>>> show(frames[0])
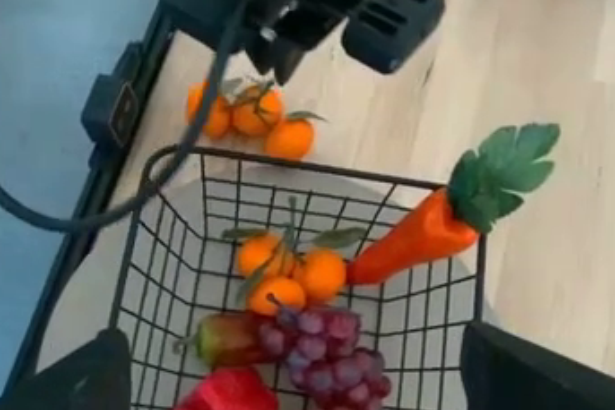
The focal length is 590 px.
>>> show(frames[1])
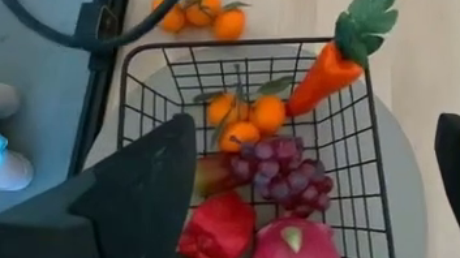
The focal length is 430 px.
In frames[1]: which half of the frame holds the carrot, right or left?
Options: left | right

right

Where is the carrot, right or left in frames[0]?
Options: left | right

right

